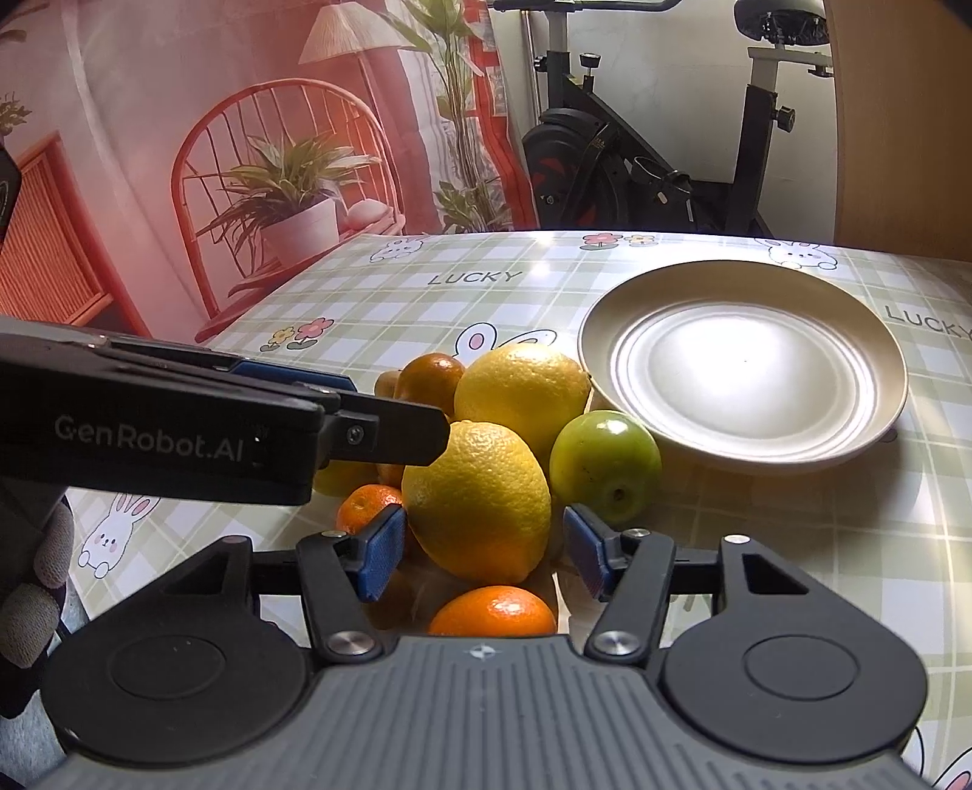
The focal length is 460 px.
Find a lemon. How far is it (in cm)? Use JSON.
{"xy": [477, 508], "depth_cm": 14.7}
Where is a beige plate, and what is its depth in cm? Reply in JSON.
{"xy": [764, 369], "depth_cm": 21.8}
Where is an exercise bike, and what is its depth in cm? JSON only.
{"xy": [595, 174], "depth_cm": 104.9}
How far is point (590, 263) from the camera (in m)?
0.378
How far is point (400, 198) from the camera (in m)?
0.796
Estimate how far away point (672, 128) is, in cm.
106.3
